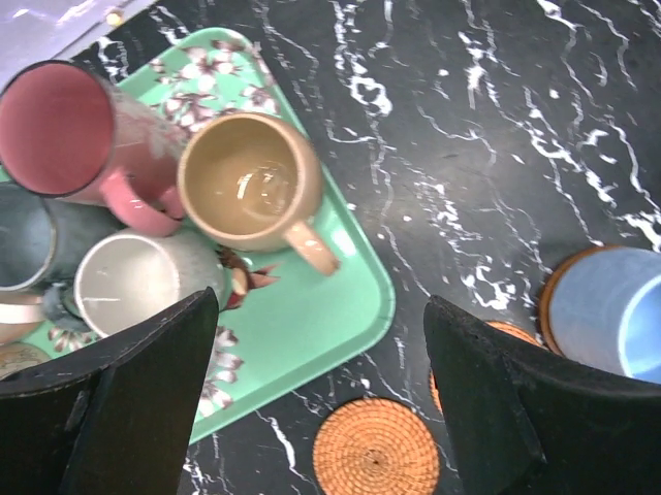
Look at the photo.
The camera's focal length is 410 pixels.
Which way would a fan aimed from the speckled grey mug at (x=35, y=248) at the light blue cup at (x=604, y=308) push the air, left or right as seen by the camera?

right

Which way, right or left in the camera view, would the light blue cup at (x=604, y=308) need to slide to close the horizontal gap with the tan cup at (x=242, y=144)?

left

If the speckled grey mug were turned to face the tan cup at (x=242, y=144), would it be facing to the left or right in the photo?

right

